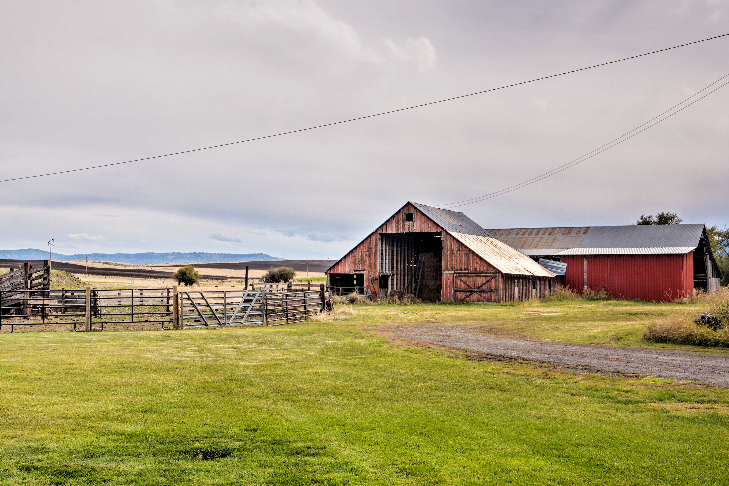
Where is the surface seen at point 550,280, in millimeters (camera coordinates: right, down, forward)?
(17372, 3510, 50344)

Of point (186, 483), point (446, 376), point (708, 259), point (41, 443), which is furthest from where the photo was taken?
point (708, 259)

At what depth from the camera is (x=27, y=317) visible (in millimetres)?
21719

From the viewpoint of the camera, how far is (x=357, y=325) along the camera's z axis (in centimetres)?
2458

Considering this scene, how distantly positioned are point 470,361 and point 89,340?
12131 mm

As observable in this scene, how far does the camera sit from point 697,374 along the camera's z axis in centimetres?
1184

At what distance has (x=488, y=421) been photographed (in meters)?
8.10

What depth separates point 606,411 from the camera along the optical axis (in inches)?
345

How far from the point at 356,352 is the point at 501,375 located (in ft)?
15.7

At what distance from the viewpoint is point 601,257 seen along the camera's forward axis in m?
48.4

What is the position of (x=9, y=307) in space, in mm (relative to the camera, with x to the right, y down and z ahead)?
(-14099, 2554, 21375)

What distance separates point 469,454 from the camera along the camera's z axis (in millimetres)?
6637

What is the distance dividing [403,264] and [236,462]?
139ft

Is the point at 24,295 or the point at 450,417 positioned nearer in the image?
the point at 450,417

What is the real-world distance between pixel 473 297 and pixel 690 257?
20.7 m

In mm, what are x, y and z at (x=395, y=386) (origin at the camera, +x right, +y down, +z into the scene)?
(624, 2850, 10688)

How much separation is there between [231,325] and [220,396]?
1529 cm

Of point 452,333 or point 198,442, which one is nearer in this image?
point 198,442

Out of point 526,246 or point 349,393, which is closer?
point 349,393

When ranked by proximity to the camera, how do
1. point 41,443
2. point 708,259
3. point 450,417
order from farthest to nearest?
point 708,259, point 450,417, point 41,443

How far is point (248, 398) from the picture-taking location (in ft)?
31.2

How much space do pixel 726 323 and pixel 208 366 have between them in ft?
52.1

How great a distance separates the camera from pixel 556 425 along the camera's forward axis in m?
7.92
